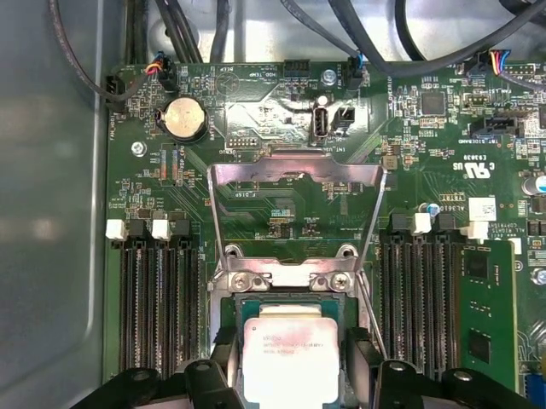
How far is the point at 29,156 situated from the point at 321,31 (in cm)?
14.6

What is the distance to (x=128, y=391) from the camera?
0.095 m

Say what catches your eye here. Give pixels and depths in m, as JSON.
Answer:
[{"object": "coin battery", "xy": [183, 119], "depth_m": 0.162}, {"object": "cpu cover", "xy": [294, 164], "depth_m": 0.166}]

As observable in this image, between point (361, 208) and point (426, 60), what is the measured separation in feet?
0.274

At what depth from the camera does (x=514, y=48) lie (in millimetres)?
179

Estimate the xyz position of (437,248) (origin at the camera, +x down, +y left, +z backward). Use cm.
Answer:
(1.9, -7.8, -15.7)

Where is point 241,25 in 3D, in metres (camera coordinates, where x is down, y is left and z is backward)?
(-0.101, 0.017, -0.186)

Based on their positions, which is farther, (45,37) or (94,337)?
(94,337)

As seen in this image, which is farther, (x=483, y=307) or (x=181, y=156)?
(x=181, y=156)

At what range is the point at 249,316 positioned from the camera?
0.155m

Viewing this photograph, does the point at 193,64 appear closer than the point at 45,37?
No

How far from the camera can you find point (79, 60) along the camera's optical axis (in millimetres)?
148

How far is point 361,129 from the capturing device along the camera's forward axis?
6.57 inches

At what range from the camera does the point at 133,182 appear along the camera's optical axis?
16.7 cm

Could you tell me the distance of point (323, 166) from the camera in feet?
0.540

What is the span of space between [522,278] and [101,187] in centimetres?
20.8

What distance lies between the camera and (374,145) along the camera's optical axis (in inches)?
6.54

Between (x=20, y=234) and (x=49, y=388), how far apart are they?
0.062m
